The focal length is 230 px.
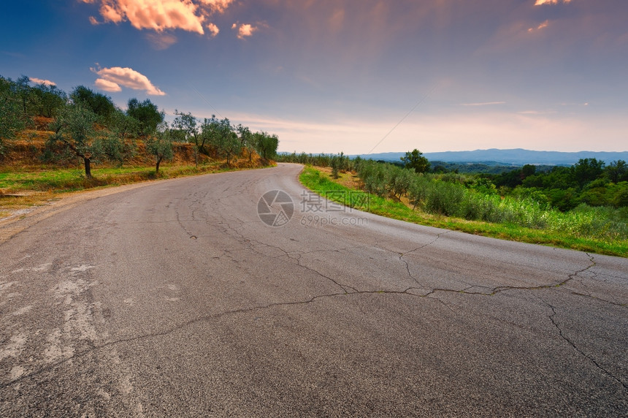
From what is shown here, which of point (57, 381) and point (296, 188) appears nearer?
point (57, 381)

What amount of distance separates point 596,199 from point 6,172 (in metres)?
81.5

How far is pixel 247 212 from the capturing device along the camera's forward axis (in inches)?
389

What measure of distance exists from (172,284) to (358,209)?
29.6 ft

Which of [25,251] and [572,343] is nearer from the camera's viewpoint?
[572,343]

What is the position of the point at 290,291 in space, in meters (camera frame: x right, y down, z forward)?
(-0.39, 1.35, 3.84)

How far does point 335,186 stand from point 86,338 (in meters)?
18.8

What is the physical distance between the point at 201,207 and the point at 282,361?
9.61 metres

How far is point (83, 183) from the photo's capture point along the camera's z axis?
50.4 feet

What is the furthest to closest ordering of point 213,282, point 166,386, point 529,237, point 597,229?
point 597,229, point 529,237, point 213,282, point 166,386

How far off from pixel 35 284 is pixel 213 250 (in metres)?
2.77

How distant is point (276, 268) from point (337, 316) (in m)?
1.86

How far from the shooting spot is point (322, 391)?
6.87ft

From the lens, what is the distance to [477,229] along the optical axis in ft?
25.9

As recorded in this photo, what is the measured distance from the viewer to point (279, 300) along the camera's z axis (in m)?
3.55

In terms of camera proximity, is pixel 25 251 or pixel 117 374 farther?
pixel 25 251

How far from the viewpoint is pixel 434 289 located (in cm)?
398

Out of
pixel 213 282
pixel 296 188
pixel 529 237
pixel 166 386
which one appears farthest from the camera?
pixel 296 188

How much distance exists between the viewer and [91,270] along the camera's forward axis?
4309 millimetres

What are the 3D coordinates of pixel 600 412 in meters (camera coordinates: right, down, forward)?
(2.38, 1.69, 1.94)

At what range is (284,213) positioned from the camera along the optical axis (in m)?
9.77

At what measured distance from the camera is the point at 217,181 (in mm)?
21422

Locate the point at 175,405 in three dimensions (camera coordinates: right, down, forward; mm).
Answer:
(-1145, 1622, 1925)
